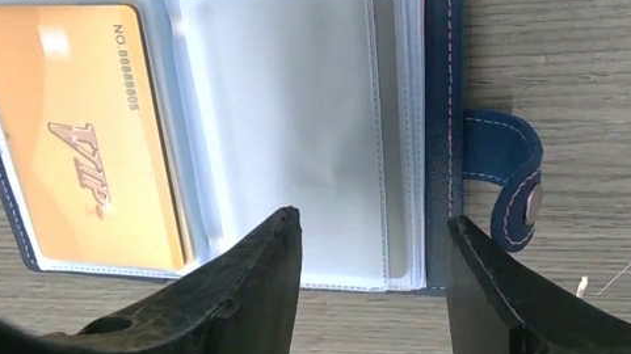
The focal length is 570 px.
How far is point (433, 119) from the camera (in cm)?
15.7
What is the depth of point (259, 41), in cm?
15.5
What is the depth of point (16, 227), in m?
0.202
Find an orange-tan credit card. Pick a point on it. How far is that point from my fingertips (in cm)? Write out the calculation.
Where the fingertips would meet: pixel (370, 227), depth ≈ 14.9 cm
Orange-tan credit card: pixel (61, 53), depth ≈ 16.2 cm
Ahead = object depth − fingertip depth = 16.2 − 14.9 = 1.3 cm
Right of the fingertips ≈ -9.0 cm
Down from the fingertips ≈ -4.9 cm
Straight-line distance = √(ahead² + right² + down²) = √(1.3² + (-9.0)² + (-4.9)²) = 10.3 cm
